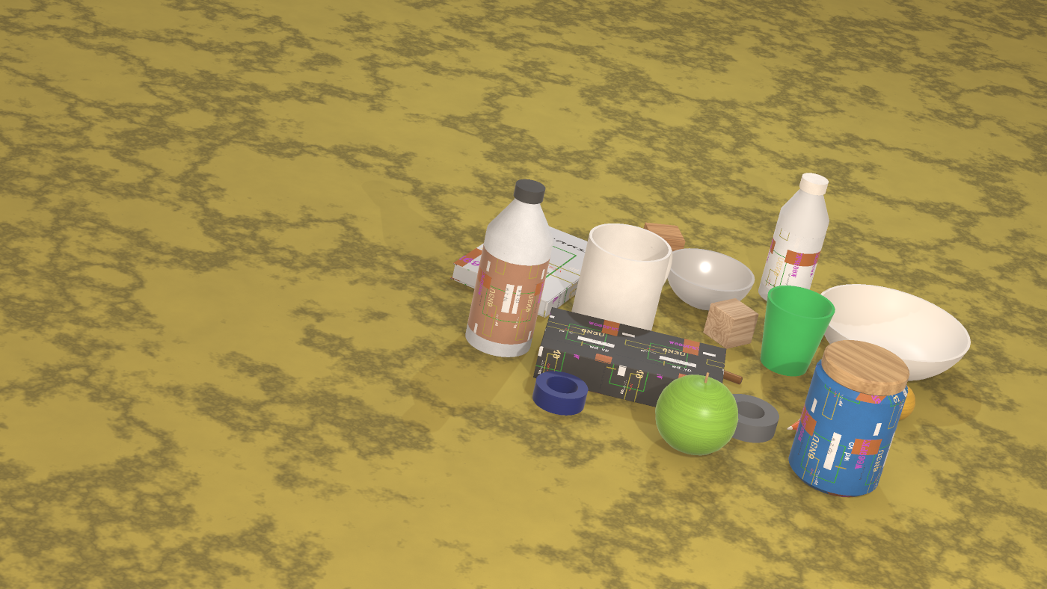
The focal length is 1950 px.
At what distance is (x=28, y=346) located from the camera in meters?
1.820

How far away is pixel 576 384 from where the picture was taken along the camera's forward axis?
6.290ft

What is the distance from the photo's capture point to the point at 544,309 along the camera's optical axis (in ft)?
6.796

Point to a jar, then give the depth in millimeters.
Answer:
[849,418], 1816 millimeters

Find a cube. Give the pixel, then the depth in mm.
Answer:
[731, 323], 2076 mm

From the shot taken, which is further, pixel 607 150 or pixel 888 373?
pixel 607 150

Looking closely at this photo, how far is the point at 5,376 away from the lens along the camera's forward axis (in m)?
1.767

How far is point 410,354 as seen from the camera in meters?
1.946

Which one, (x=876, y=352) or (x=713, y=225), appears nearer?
(x=876, y=352)

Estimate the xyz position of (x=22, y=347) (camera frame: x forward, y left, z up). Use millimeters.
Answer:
(1816, 467, -50)

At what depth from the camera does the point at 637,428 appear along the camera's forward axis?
190.2 cm

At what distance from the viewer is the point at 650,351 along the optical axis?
1.970 meters

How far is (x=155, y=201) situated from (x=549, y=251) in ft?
1.564

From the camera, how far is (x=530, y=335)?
198.7cm

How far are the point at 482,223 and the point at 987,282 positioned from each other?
0.630 meters

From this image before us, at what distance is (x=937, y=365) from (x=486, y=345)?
1.572 ft

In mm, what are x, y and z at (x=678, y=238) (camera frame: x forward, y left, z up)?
(2222, -177, 64)

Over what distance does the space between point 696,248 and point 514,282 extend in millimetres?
425

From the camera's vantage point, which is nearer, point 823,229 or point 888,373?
point 888,373
